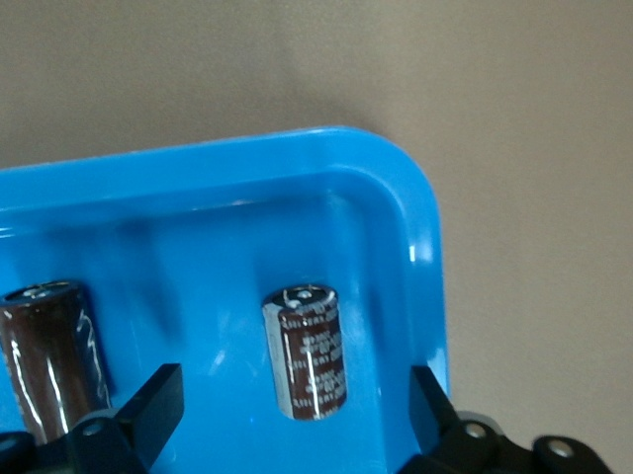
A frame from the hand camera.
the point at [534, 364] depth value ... 0.179 metres
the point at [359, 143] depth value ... 0.124 metres
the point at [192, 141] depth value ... 0.154 metres
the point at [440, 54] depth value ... 0.149 metres
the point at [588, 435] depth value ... 0.188 metres
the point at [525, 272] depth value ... 0.169 metres
